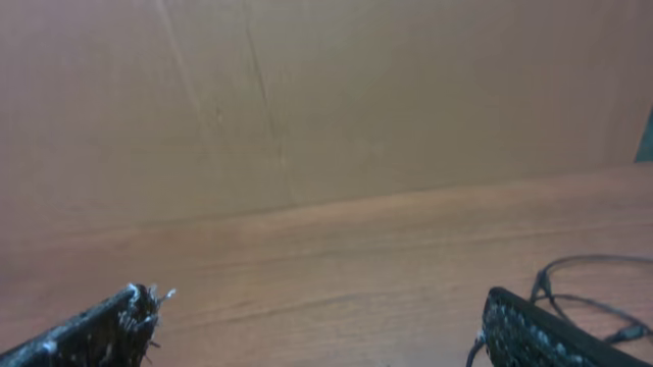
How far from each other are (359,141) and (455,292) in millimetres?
322

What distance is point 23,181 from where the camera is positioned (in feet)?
2.47

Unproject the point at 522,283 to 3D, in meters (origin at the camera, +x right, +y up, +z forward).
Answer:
(0.264, -0.136, 0.435)

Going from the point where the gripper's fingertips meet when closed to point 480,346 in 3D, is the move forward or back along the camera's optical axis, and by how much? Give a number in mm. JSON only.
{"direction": "forward", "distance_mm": 280}

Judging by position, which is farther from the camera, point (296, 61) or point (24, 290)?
point (24, 290)

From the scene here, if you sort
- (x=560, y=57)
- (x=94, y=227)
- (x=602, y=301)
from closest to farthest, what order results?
(x=602, y=301)
(x=560, y=57)
(x=94, y=227)

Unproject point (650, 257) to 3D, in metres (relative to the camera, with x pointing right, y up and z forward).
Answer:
(0.430, -0.100, 0.432)

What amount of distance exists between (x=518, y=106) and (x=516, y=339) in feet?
2.03

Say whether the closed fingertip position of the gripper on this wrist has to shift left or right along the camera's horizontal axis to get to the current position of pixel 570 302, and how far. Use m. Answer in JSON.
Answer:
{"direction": "right", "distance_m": 0.301}

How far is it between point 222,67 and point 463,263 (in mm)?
522

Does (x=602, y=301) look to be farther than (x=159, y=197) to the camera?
No

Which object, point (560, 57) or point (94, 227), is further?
point (94, 227)

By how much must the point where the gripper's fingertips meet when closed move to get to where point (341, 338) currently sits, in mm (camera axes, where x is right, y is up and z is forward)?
(23, -166, 326)

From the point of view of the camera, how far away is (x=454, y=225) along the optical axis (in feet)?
1.85

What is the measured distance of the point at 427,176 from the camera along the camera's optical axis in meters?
0.67

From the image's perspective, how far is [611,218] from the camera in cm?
50.5

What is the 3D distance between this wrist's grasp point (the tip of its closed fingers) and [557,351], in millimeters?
56

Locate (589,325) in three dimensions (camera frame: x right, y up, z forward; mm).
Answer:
(300, -163, 370)

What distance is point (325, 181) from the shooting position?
694mm

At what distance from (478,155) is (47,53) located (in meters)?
0.83

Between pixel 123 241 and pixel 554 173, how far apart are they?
0.92 metres

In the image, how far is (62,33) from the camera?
59.1 centimetres

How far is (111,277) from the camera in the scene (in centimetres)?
63.5

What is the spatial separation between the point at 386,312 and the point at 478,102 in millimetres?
402

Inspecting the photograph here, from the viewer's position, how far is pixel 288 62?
0.59m

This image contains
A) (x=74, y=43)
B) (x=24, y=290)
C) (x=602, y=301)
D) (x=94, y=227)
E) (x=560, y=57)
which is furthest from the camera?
(x=94, y=227)

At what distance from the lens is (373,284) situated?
19.17 inches
